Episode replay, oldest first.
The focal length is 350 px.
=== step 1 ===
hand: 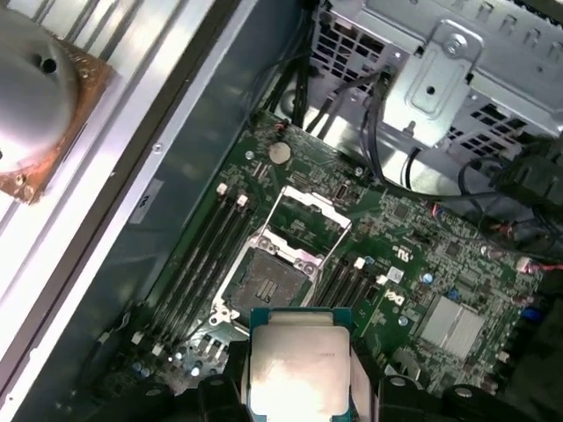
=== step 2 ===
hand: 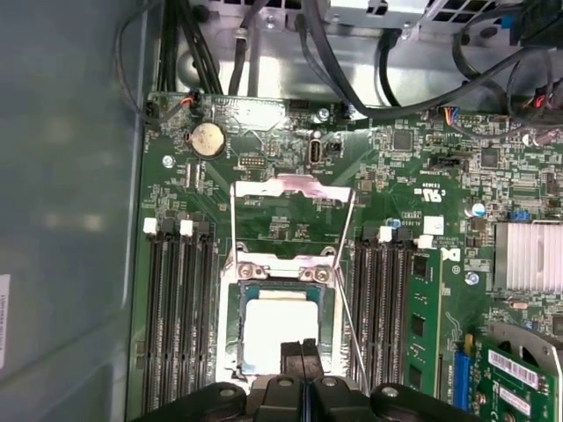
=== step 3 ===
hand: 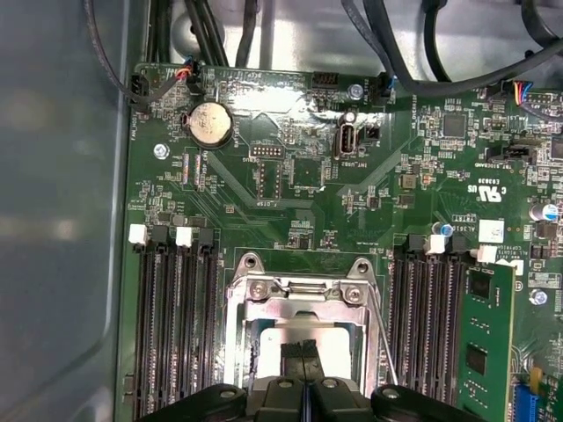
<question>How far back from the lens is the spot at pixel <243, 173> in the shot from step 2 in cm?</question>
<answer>21.7</answer>
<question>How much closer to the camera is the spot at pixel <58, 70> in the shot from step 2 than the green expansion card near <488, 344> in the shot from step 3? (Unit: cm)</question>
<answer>2.5</answer>
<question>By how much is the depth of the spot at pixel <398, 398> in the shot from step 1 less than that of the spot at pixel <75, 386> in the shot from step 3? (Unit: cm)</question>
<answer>3.9</answer>
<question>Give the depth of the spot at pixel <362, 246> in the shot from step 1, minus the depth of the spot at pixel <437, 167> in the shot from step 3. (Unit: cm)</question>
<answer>14.0</answer>
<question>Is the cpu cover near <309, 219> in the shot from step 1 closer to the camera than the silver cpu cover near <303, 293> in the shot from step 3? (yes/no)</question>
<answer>No.</answer>
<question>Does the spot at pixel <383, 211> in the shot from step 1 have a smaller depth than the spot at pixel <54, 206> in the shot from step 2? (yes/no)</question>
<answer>No.</answer>
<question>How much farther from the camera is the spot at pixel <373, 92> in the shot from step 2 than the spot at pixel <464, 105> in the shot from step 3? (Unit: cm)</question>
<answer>5.9</answer>
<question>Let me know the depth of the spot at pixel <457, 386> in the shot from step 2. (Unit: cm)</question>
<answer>21.4</answer>
